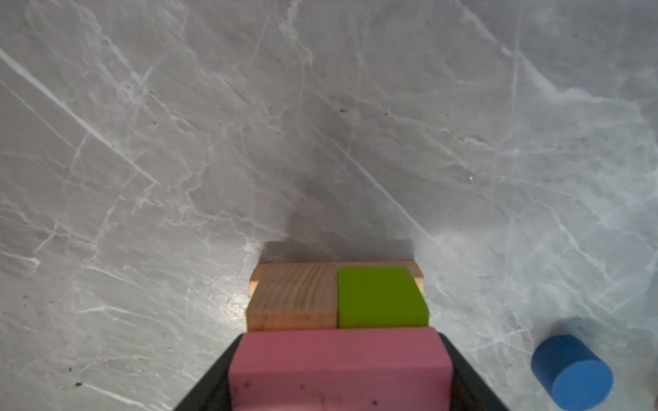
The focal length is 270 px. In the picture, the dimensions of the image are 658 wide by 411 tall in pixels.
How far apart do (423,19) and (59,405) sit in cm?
25.4

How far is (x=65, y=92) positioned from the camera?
0.372 feet

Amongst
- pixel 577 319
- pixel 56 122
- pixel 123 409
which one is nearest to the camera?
pixel 56 122

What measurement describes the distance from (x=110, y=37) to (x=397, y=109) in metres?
0.116

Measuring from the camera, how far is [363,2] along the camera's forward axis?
0.332 ft

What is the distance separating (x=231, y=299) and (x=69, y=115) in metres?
0.101

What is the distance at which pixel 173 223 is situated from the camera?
0.418 feet

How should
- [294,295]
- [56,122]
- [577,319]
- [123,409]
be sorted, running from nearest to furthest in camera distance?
1. [294,295]
2. [56,122]
3. [577,319]
4. [123,409]

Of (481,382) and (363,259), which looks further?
(363,259)

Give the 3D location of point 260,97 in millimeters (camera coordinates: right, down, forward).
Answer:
(-28, -42, 112)

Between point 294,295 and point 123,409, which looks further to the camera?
point 123,409

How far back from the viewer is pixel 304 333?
3.39 inches

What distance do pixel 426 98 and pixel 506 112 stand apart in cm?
3.5

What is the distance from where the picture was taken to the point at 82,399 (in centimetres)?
15.6

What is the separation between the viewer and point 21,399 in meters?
0.157

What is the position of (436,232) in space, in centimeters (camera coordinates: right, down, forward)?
(5.1, 1.2, 12.6)

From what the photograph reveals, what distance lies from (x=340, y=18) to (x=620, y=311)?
0.192 metres

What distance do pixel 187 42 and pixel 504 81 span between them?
0.130m

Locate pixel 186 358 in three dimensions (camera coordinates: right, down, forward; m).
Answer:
(-0.073, 0.074, 0.147)

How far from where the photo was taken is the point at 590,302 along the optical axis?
13.4 cm

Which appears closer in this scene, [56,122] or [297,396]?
[297,396]

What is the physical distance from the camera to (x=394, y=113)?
11.2 centimetres

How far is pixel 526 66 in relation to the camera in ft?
0.346
